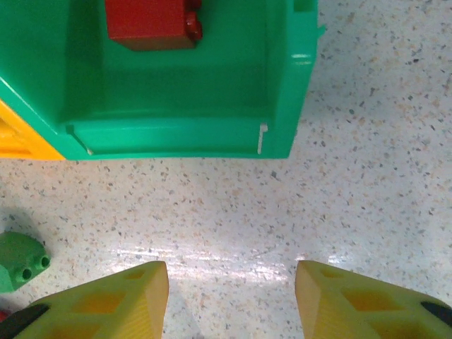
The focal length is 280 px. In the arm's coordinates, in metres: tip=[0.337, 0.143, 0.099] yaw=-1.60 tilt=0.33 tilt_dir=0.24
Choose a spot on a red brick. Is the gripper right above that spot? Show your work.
Red brick: pixel (148, 21)
Going straight down, the gripper lands at: (242, 206)
Gap right in the picture ≈ -0.042 m
Gap up in the picture ≈ 0.101 m
Picture right, in the arm's axes = (cos(yaw), sin(yaw)) = (cos(-1.60), sin(-1.60)) = (-0.029, -1.000)
Picture up, in the arm's axes = (-sin(yaw), cos(yaw)) = (1.000, -0.029)
Move = gap right · picture right + gap up · picture up = -0.042 · (-0.029, -1.000) + 0.101 · (1.000, -0.029) = (0.102, 0.039) m
Target = tip + move = (0.337, 0.143) + (0.102, 0.039) = (0.439, 0.182) m
Distance to move = √(0.102² + 0.039²) = 0.109 m
Lined up (within 0.02 m)? 0.109 ≥ 0.02, so no
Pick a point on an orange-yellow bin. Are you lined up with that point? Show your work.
Orange-yellow bin: pixel (18, 138)
Going straight down, the gripper lands at: (242, 206)
Gap right in the picture ≈ -0.109 m
Gap up in the picture ≈ 0.047 m
Picture right, in the arm's axes = (cos(yaw), sin(yaw)) = (cos(-1.60), sin(-1.60)) = (-0.029, -1.000)
Picture up, in the arm's axes = (-sin(yaw), cos(yaw)) = (1.000, -0.029)
Move = gap right · picture right + gap up · picture up = -0.109 · (-0.029, -1.000) + 0.047 · (1.000, -0.029) = (0.050, 0.108) m
Target = tip + move = (0.337, 0.143) + (0.050, 0.108) = (0.387, 0.251) m
Distance to move = √(0.050² + 0.108²) = 0.119 m
Lined up (within 0.02 m)? 0.119 ≥ 0.02, so no
